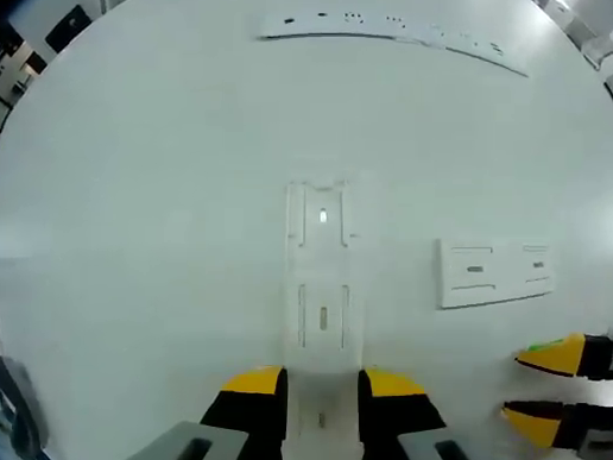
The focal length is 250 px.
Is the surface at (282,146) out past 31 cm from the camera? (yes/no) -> no
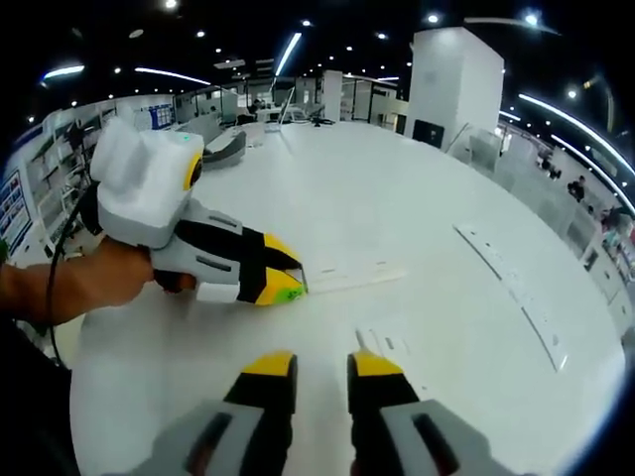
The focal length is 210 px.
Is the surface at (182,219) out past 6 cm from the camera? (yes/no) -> yes
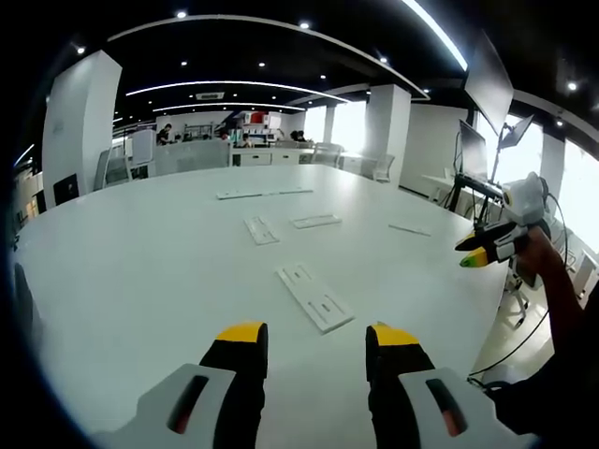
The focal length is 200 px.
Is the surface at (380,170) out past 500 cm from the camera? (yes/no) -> no
